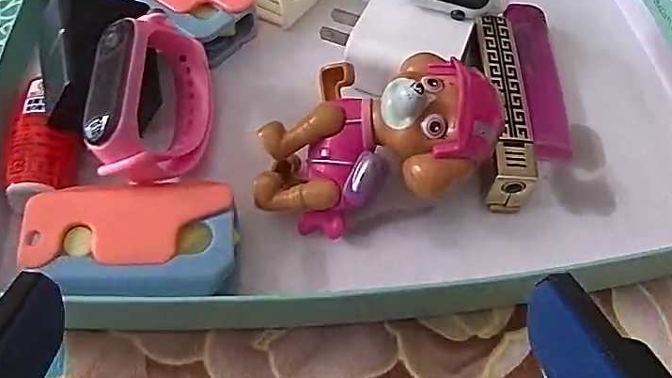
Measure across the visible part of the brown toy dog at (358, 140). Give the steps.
Physical span ≈ 8.0 cm
Edges: (254, 183), (492, 87)
Span in pixels = √((492 − 254)² + (183 − 87)²) = 257 px
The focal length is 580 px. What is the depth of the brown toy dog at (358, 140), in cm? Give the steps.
Distance = focal length × physical span ÷ span in pixels = 580 × 8.0 ÷ 257 = 18.1 cm
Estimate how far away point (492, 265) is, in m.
0.180
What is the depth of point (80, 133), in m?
0.202
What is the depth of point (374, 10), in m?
0.217
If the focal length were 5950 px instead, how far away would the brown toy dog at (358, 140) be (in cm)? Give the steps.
Distance = focal length × physical span ÷ span in pixels = 5950 × 8.0 ÷ 257 = 185.2 cm
